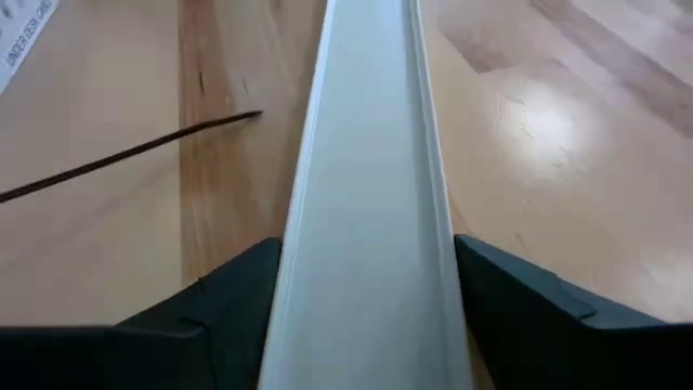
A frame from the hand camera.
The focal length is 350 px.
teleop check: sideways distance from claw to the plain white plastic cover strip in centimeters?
left by 0.5 centimetres

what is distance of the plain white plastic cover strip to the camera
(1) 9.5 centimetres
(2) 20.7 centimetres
1

